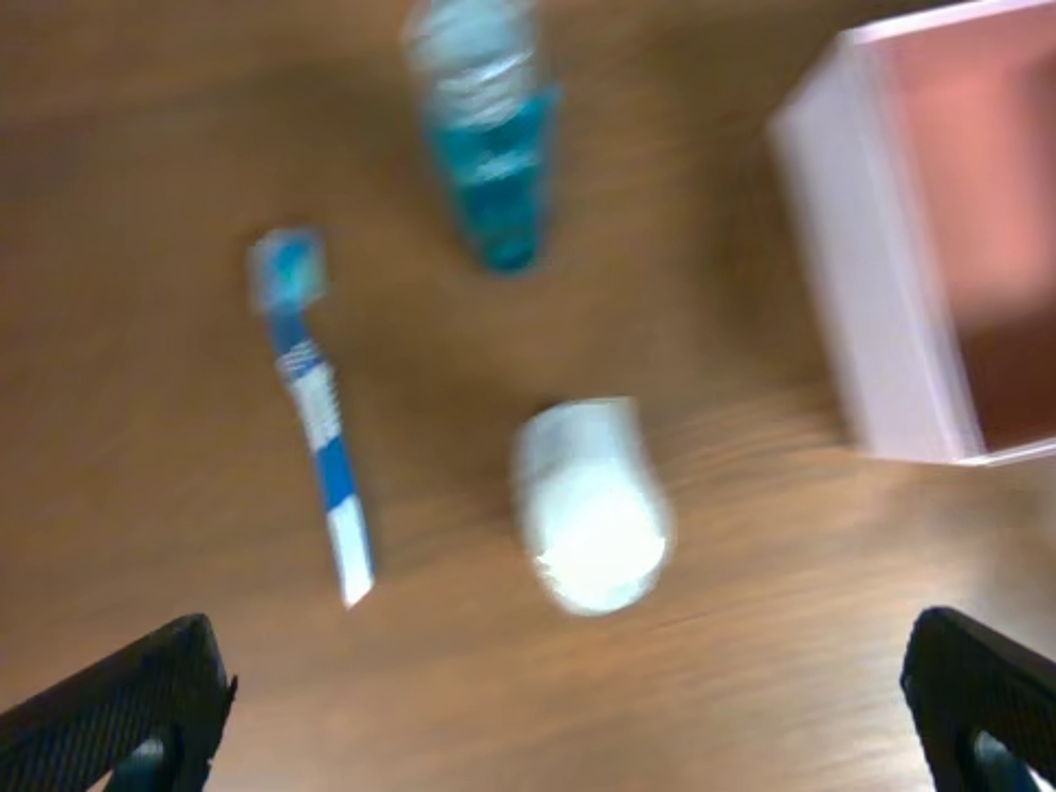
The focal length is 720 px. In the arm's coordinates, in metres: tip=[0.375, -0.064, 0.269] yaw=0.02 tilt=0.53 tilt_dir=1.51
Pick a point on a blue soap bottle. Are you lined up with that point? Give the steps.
Blue soap bottle: pixel (471, 36)
Going straight down, the gripper lands at: (550, 541)
Error right in the image ≈ -0.025 m
Error up in the image ≈ 0.148 m
Image right, in the arm's axes = (cos(yaw), sin(yaw)) = (cos(0.02), sin(0.02)) = (1.000, 0.020)
Image up, in the arm's axes = (-sin(yaw), cos(yaw)) = (-0.020, 1.000)
Move = error right × image right + error up × image up = -0.025 × (1.000, 0.020) + 0.148 × (-0.020, 1.000) = (-0.028, 0.147) m
Target = tip + move = (0.375, -0.064) + (-0.028, 0.147) = (0.347, 0.083) m
Length of the move = √((-0.028)² + 0.147²) = 0.150 m
Lined up (within 0.02 m)? 0.150 ≥ 0.02, so no
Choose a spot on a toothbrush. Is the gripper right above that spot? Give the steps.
Toothbrush: pixel (287, 254)
Going straight down, the gripper lands at: (550, 541)
Error right in the image ≈ -0.133 m
Error up in the image ≈ 0.127 m
Image right, in the arm's axes = (cos(yaw), sin(yaw)) = (cos(0.02), sin(0.02)) = (1.000, 0.020)
Image up, in the arm's axes = (-sin(yaw), cos(yaw)) = (-0.020, 1.000)
Move = error right × image right + error up × image up = -0.133 × (1.000, 0.020) + 0.127 × (-0.020, 1.000) = (-0.136, 0.124) m
Target = tip + move = (0.375, -0.064) + (-0.136, 0.124) = (0.239, 0.060) m
Length of the move = √((-0.136)² + 0.124²) = 0.184 m
Lined up (within 0.02 m)? 0.184 ≥ 0.02, so no
